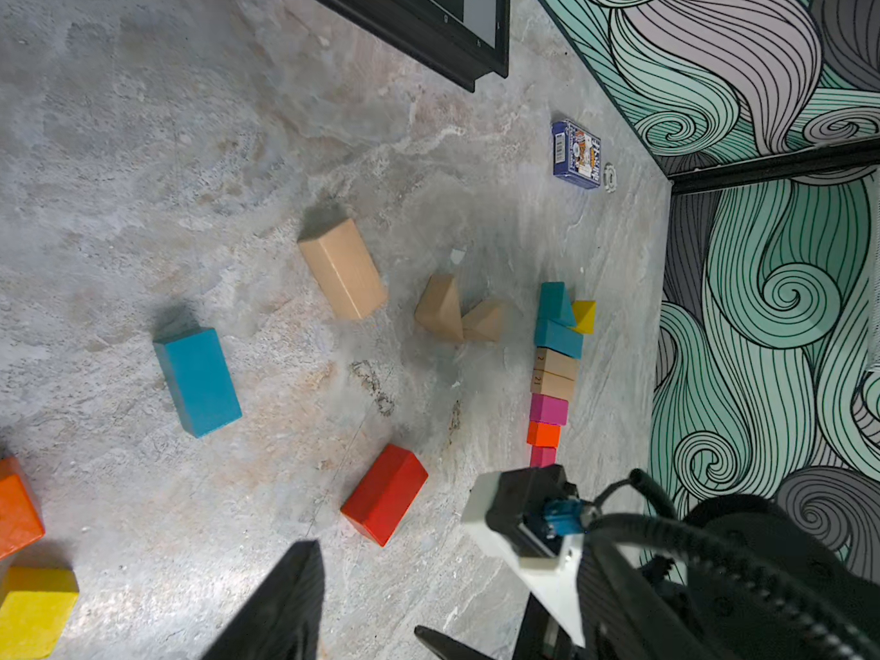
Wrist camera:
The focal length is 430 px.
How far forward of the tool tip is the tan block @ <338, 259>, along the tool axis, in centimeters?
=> about 20.2 cm
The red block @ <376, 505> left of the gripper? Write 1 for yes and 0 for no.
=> 1
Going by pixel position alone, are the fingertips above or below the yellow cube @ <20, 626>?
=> above
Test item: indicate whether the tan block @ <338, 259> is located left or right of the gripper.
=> left
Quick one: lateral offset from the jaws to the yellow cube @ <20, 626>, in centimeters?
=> left: 17.8 cm
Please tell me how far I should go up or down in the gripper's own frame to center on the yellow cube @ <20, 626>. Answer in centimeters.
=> down: 10.3 cm
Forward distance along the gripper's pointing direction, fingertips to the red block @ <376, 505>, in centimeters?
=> about 15.4 cm
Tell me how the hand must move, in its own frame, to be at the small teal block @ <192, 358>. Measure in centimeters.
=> left: 13.3 cm, down: 3.4 cm, forward: 12.8 cm
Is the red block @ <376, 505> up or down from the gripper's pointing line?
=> down
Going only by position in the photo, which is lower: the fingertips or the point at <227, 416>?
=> the fingertips
